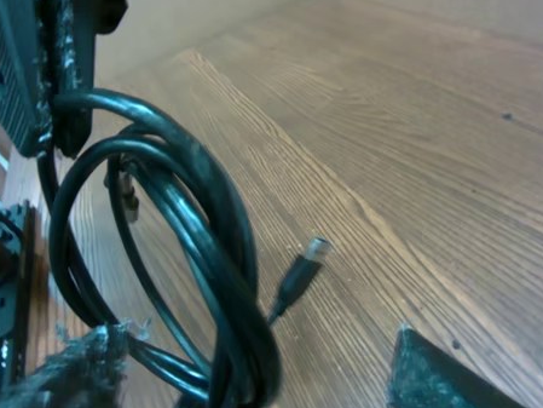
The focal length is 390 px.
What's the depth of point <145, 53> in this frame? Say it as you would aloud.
Nine hundred twelve millimetres

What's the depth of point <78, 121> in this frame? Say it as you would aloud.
Ninety-six millimetres

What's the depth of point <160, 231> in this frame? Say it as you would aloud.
Four hundred fifty-six millimetres

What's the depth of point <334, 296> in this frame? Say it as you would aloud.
Three hundred forty millimetres

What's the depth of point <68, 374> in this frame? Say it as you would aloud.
Sixty-eight millimetres

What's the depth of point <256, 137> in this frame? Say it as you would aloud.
Five hundred fifty-seven millimetres

